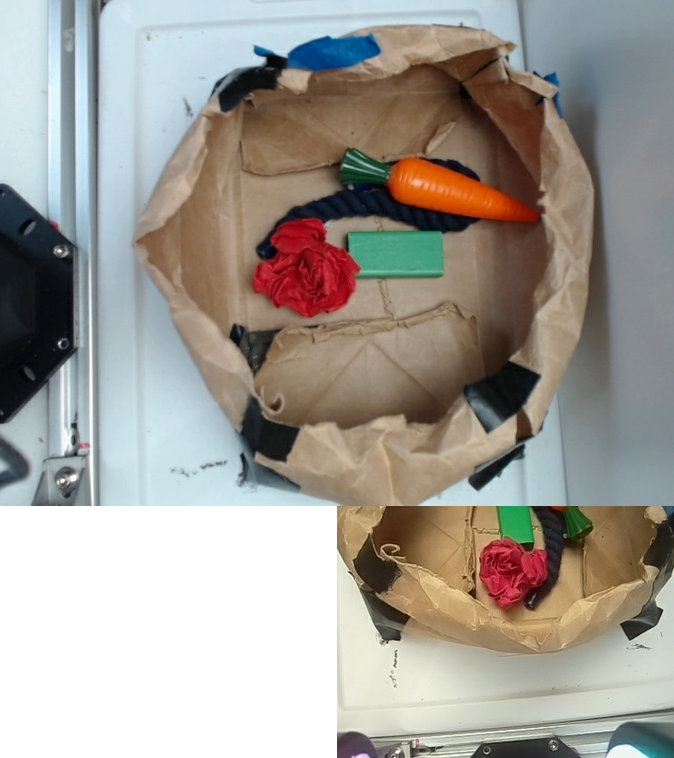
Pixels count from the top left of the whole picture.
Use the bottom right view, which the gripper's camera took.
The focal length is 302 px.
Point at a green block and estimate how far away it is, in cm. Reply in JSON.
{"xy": [515, 514], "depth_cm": 28.3}
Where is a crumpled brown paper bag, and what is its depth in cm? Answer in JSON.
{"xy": [425, 600], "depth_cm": 17.2}
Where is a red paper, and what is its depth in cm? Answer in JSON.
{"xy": [513, 572], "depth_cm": 25.7}
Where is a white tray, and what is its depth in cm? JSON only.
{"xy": [509, 687], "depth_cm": 28.3}
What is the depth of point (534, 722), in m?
0.280
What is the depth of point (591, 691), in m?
0.279
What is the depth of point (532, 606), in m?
0.279
